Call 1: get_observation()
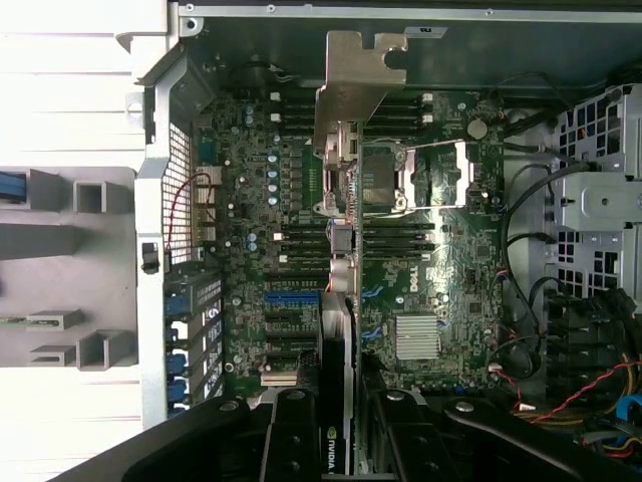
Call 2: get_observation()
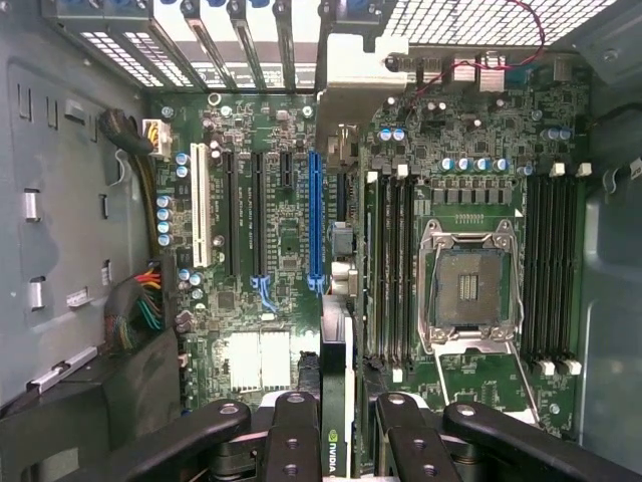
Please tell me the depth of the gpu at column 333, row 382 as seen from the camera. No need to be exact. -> 13 centimeters
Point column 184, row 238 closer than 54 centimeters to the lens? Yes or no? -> yes
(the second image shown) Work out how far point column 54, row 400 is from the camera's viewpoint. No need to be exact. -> 16 centimeters
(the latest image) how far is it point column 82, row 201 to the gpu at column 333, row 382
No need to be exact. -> 17 centimeters
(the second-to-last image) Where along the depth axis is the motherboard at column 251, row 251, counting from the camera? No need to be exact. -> 40 centimeters
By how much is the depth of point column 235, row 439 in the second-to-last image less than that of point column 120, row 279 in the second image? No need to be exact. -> 16 centimeters
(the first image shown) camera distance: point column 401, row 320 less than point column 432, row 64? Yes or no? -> no
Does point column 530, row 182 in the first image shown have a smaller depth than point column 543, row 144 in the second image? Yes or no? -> no
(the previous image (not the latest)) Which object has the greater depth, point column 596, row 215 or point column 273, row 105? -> point column 273, row 105
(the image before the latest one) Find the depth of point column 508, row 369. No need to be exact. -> 41 centimeters
